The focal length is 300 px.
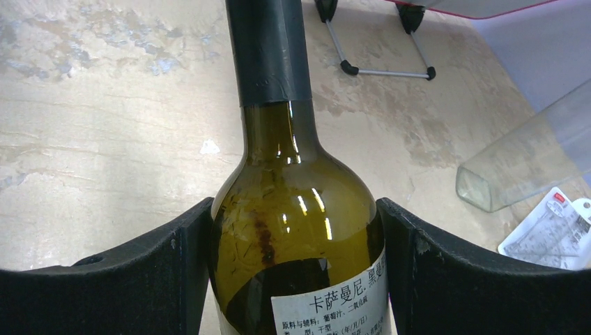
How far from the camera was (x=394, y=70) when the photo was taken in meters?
0.428

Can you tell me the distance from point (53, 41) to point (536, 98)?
2.164 feet

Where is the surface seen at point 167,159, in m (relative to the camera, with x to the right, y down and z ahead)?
(-0.119, -0.012, 0.269)

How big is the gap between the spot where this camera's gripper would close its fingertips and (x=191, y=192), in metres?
0.145

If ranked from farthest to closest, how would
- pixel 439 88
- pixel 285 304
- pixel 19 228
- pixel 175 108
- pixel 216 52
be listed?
pixel 439 88 → pixel 216 52 → pixel 175 108 → pixel 19 228 → pixel 285 304

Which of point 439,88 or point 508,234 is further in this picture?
point 439,88

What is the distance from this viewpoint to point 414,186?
338 mm

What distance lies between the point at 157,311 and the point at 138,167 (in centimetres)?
20.8

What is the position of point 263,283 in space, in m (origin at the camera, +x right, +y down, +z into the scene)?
(-0.012, 0.035, 0.097)

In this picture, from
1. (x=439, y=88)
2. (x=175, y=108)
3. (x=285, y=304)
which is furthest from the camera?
(x=439, y=88)

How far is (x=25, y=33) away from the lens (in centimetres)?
28.6

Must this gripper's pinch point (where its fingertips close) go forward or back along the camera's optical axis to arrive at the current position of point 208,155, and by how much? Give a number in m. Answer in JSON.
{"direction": "forward", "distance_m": 0.132}

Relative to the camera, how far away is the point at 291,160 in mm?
108

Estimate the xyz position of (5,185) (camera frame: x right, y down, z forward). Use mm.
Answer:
(-220, 10, 222)

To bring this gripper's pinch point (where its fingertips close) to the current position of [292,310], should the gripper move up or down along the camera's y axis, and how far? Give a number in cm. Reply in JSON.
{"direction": "down", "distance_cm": 2.8}

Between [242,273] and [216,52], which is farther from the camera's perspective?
[216,52]

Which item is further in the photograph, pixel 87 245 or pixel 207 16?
pixel 207 16

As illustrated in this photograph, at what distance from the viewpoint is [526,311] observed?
0.053 m

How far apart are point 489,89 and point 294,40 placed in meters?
0.493

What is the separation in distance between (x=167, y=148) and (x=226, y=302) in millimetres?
204

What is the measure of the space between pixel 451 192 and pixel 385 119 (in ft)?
0.378

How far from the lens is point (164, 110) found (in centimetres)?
29.1

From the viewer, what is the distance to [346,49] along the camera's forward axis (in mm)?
418

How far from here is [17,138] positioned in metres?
0.240

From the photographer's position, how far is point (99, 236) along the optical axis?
0.738 ft

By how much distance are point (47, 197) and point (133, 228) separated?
67 mm

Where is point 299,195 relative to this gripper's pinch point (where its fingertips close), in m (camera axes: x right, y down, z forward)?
(0.001, -0.007, -0.047)
